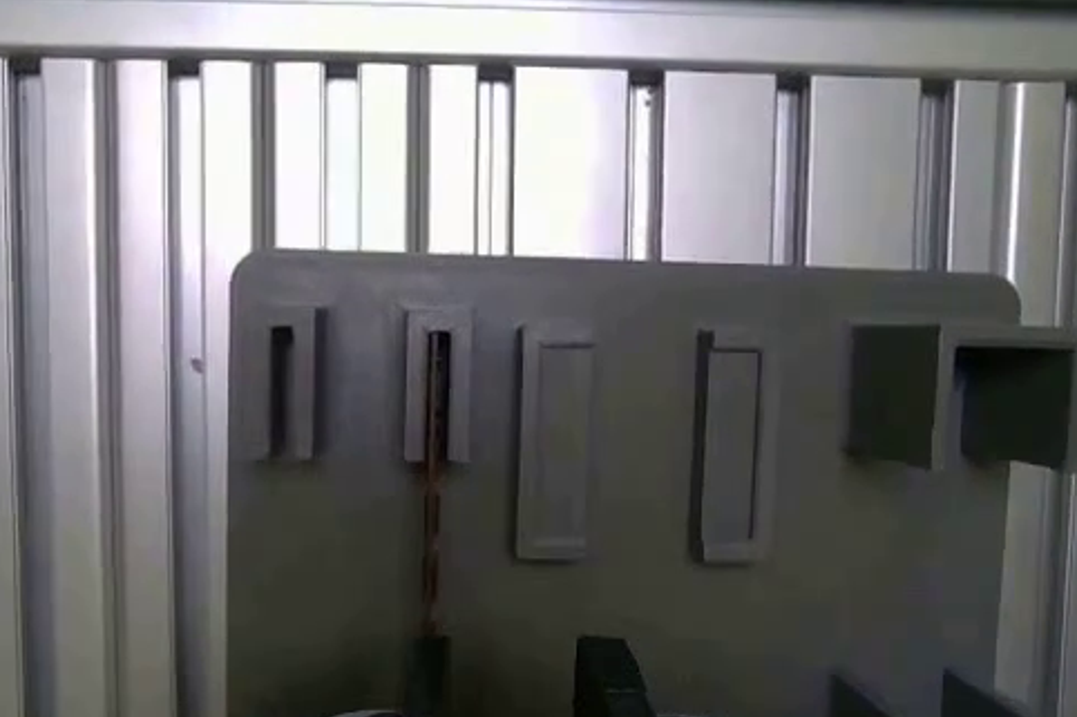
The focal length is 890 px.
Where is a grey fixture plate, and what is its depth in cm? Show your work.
Pixel: (868, 577)
Edge pixels: (232, 568), (998, 590)
Size in the image = √((998 − 232)² + (590 − 568)²) = 766 px
True size ≈ 20.4 cm
Distance = focal length × true size / size in the image = 890 × 20.4 / 766 = 23.7 cm
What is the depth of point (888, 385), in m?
0.21
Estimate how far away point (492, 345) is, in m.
0.22
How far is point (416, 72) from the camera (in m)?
0.23
